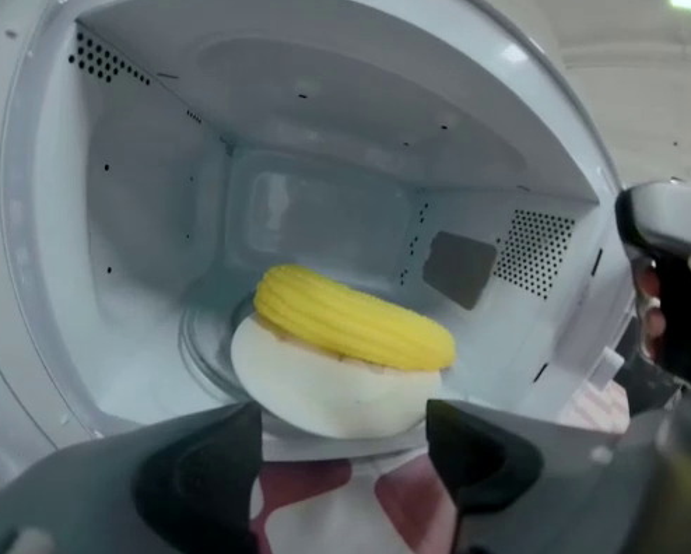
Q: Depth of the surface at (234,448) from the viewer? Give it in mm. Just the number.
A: 52
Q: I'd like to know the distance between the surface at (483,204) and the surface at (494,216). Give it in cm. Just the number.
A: 2.3
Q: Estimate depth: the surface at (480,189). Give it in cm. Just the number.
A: 20.8
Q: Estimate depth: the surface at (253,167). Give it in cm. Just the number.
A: 26.0
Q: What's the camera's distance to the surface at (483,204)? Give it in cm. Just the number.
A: 20.2
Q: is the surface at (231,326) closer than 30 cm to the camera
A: yes
